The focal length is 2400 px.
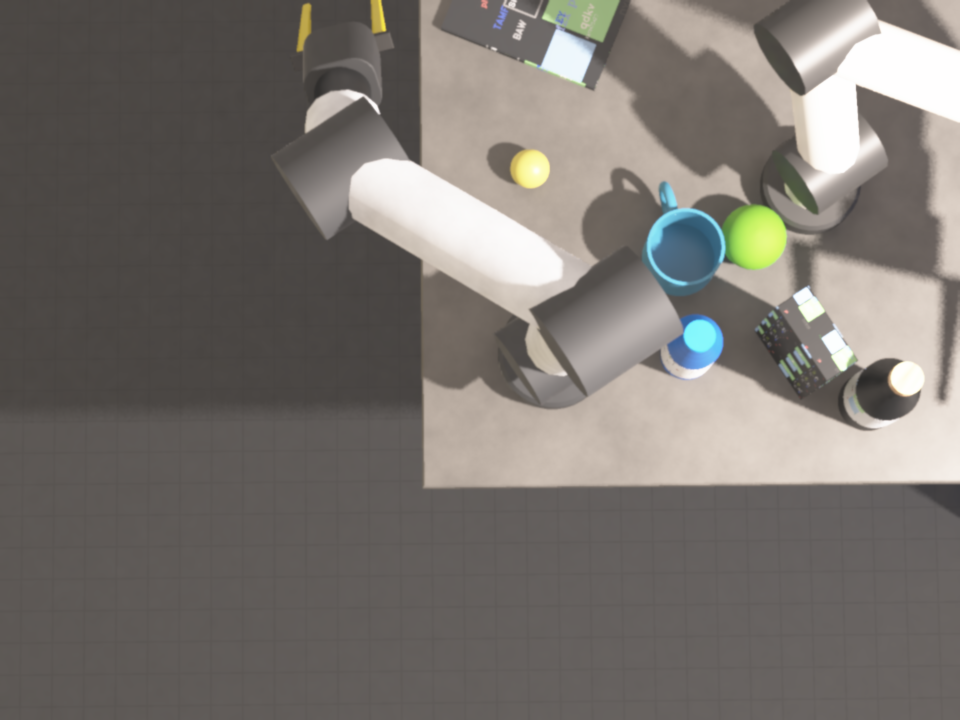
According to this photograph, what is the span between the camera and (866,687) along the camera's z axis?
11.047 feet

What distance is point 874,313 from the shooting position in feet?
8.123

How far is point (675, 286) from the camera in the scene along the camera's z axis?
2417 mm

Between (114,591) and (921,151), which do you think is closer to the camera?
(921,151)

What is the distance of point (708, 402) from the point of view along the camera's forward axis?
2.465 meters

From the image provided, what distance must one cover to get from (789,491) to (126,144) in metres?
1.071

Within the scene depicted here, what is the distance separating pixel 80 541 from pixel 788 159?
1.452m

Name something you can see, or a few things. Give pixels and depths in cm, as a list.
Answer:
- mug [682,247]: 247.9 cm
- bottle [880,394]: 229.4 cm

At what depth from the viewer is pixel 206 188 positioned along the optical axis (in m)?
3.444

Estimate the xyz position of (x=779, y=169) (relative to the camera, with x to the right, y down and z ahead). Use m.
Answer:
(0.295, -0.187, 2.360)

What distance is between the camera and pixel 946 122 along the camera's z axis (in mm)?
2499

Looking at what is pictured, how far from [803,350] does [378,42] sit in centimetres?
50.8

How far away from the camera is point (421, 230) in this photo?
1.955 meters

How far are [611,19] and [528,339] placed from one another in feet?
1.323

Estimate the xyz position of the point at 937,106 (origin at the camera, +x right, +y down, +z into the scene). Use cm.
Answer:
(40.4, -22.4, 211.6)

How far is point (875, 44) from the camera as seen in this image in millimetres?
2089

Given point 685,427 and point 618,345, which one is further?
point 685,427

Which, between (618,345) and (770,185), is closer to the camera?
(618,345)
